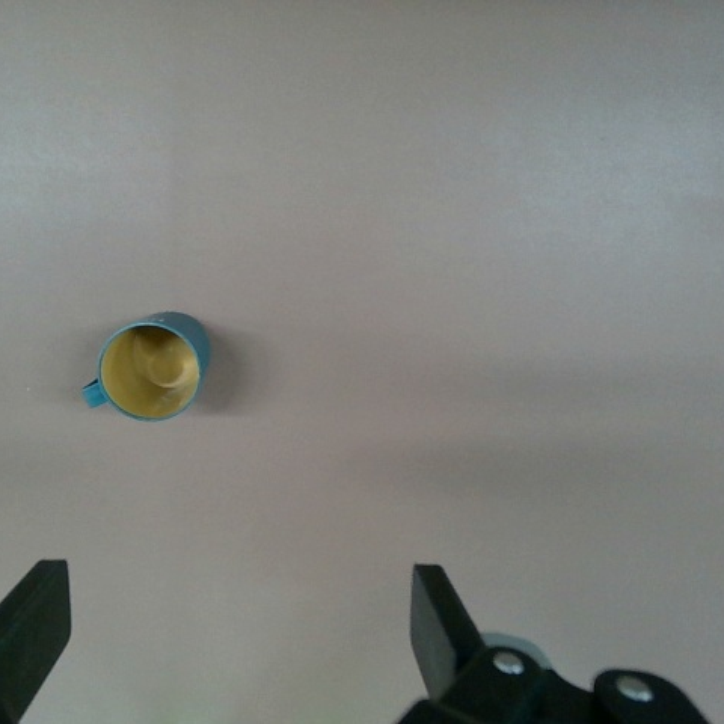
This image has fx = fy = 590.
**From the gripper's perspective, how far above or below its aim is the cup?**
Up: 16 millimeters.

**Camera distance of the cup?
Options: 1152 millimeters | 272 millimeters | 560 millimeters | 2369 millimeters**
560 millimeters

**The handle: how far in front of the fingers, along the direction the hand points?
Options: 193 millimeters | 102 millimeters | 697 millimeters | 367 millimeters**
367 millimeters

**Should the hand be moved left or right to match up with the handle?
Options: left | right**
left

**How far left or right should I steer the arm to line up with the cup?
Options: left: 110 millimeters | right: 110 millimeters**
left: 110 millimeters

